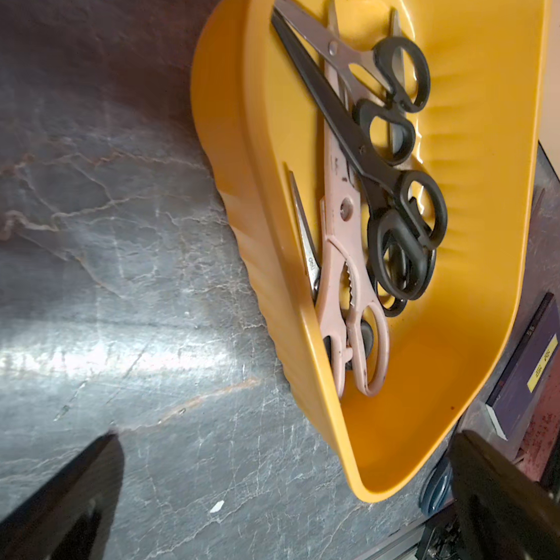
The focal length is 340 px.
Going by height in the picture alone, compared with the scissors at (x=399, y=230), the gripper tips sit lower.
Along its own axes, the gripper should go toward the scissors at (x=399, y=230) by 65 millimeters right and 12 millimeters up.
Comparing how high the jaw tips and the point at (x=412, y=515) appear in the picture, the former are higher.
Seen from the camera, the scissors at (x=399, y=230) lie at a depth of 196 millimeters.
